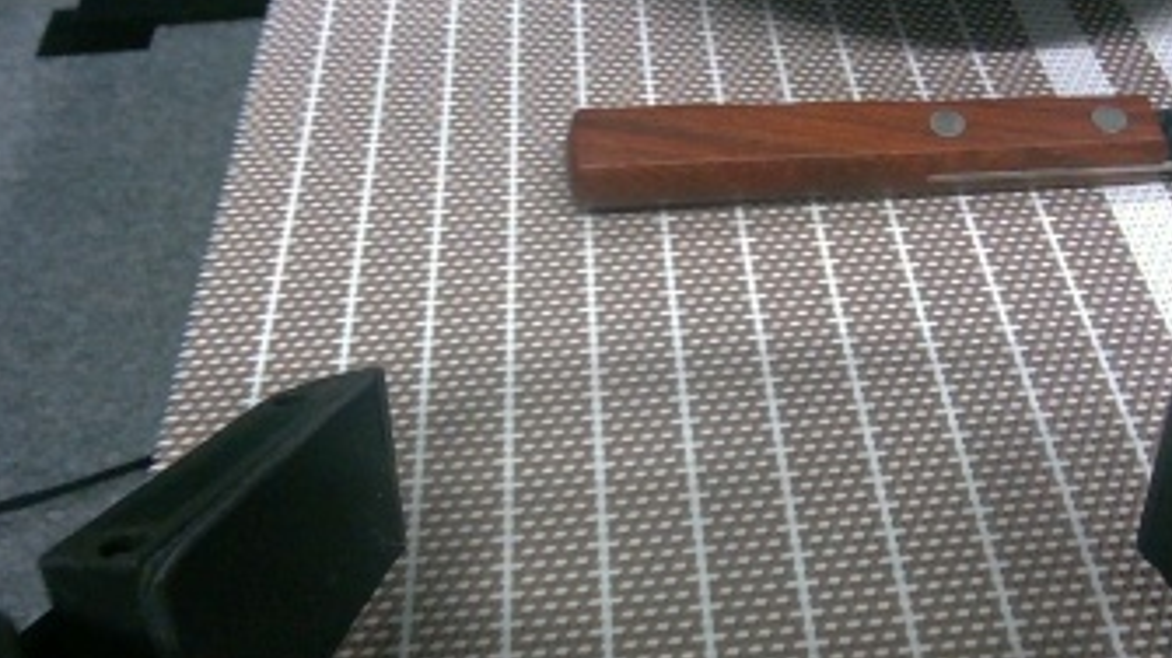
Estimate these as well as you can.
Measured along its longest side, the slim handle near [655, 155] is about 9.7 centimetres.
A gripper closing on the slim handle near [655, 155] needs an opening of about 1.5 centimetres.
